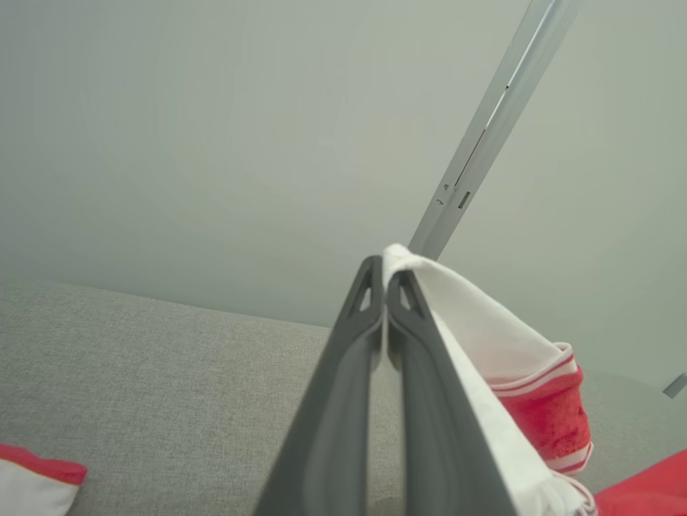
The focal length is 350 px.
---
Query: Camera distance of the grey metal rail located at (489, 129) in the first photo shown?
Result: roughly 22.3 inches
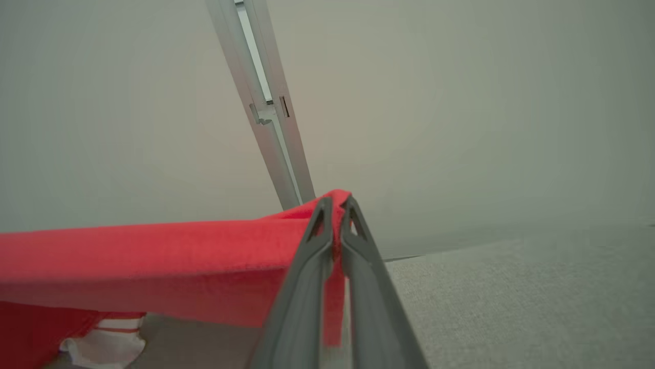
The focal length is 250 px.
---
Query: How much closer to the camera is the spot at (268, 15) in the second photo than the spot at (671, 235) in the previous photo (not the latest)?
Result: 13.5 inches
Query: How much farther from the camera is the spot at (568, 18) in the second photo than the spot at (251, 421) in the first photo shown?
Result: 3.8 inches
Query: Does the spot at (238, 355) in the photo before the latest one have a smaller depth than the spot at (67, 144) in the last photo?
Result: yes
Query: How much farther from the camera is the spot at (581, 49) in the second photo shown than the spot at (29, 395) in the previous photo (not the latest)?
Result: 6.1 inches
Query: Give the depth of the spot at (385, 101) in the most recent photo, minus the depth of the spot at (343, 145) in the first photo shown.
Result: -4.5 inches
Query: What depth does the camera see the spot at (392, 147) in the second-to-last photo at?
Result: roughly 22.0 inches
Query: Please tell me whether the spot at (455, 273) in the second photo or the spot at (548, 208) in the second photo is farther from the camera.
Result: the spot at (548, 208) in the second photo
